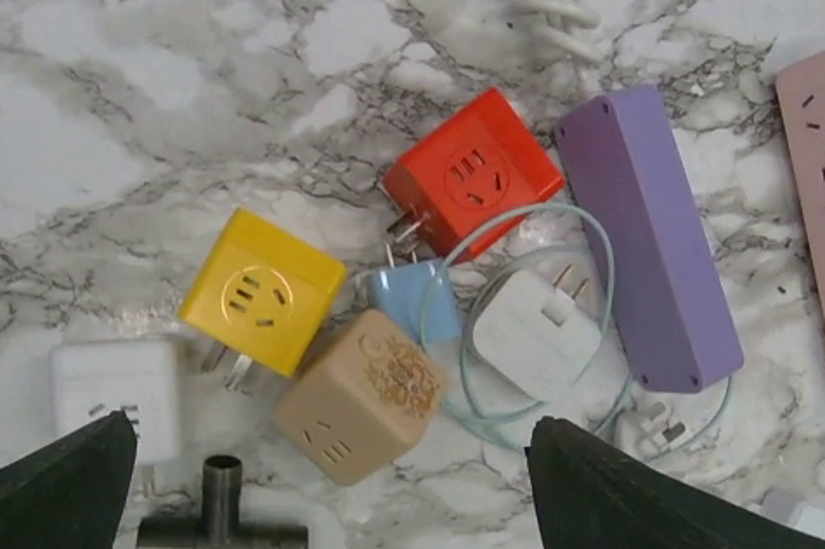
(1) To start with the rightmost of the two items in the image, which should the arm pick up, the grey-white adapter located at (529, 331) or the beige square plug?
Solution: the grey-white adapter
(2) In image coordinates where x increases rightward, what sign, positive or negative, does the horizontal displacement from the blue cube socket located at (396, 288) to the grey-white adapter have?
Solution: positive
